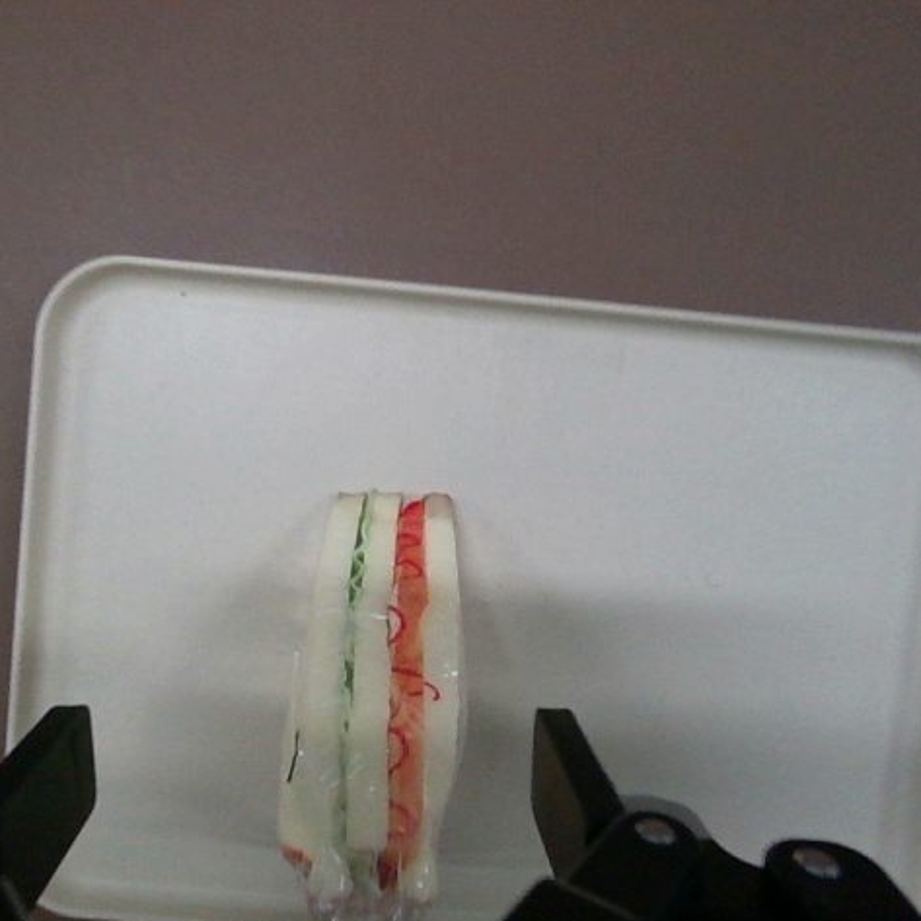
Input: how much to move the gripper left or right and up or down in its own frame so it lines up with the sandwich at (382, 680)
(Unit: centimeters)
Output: The gripper should go 1.5 centimeters to the right and 2.8 centimeters down.
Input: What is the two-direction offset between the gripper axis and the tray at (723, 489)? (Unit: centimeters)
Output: To line the gripper up with the tray at (723, 489) in its own frame, it should move 15.6 centimeters to the right and 2.3 centimeters up.
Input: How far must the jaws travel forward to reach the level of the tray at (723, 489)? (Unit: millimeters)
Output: Around 151 millimeters forward.
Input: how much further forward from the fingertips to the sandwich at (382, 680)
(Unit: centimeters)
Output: 8.1 centimeters in the pointing direction.
